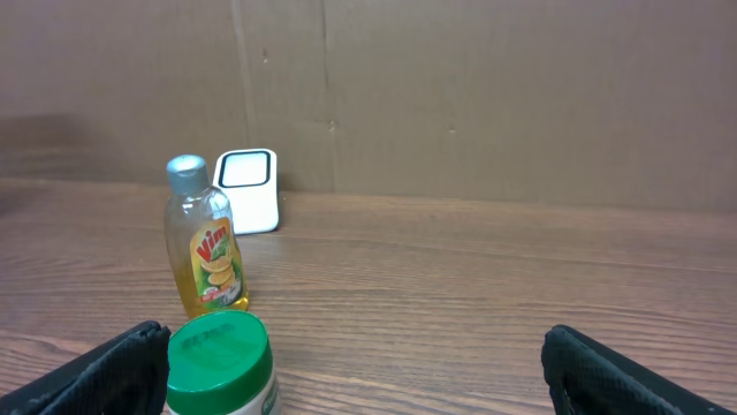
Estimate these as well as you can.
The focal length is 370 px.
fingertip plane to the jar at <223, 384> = 0.08 m
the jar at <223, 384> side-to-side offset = Left by 0.08 m
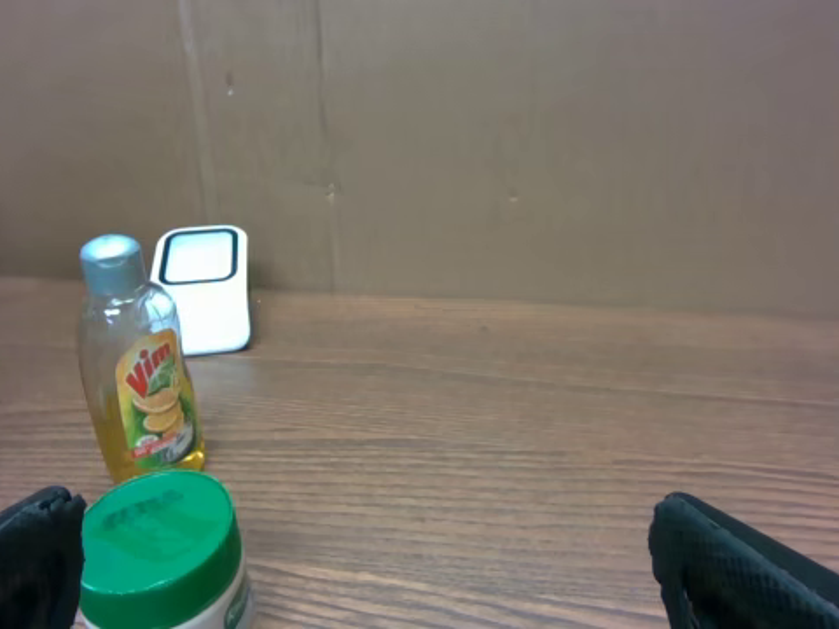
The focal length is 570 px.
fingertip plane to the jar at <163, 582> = 0.08 m
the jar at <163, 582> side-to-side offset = Left by 0.08 m
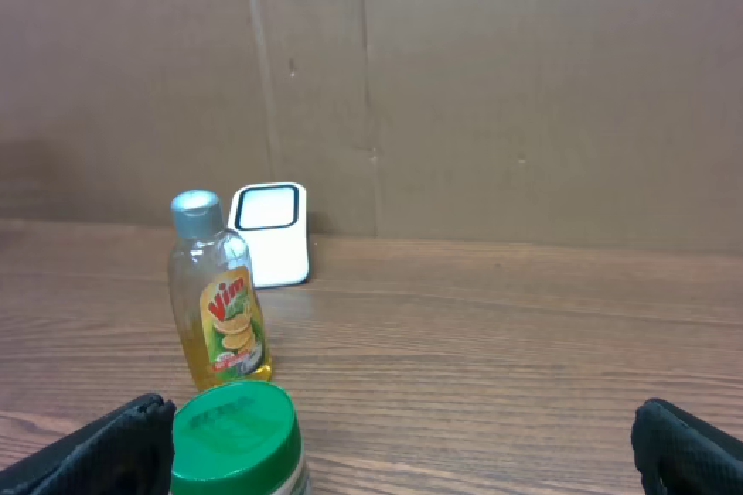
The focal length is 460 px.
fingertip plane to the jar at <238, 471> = 0.07 m
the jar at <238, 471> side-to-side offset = Left by 0.08 m
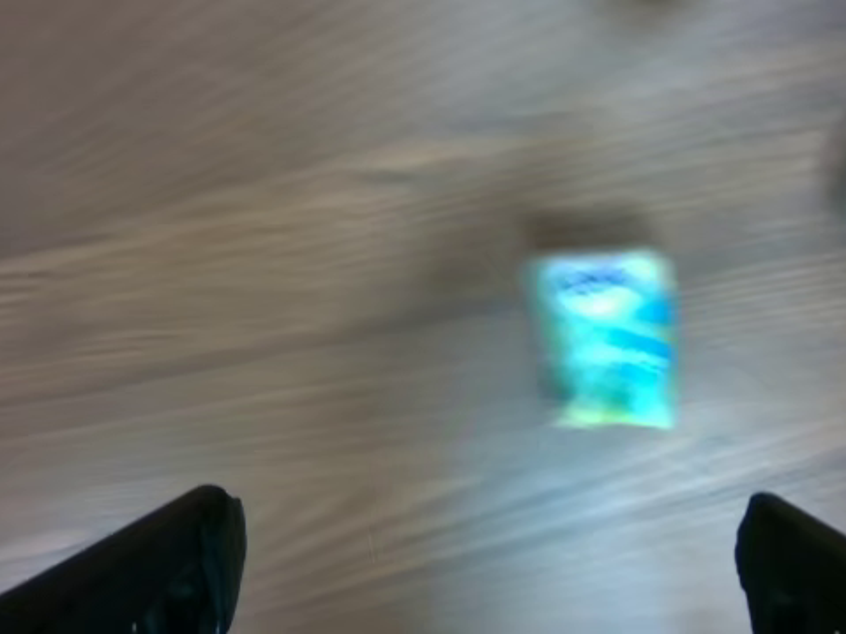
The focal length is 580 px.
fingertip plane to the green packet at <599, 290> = 0.13 m
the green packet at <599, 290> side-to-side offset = Right by 0.05 m
